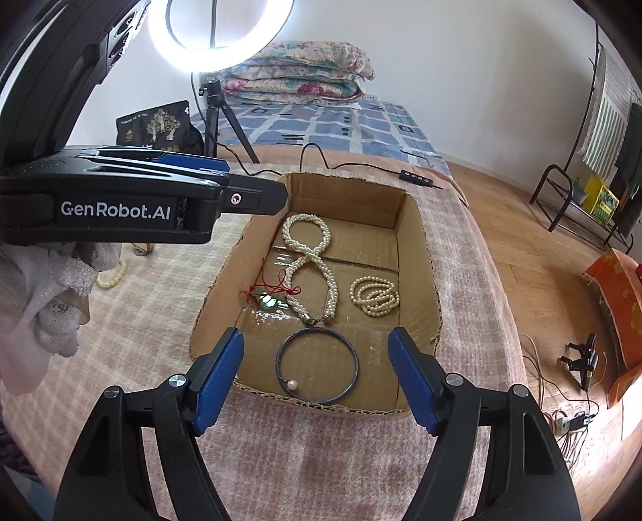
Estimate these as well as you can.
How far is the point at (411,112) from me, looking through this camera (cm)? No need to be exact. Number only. 123
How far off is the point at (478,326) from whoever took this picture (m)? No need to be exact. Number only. 0.23
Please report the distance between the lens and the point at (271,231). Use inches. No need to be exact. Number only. 11
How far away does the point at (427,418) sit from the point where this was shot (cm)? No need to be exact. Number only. 6
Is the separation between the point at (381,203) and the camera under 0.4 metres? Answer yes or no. yes
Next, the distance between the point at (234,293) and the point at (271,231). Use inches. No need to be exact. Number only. 4
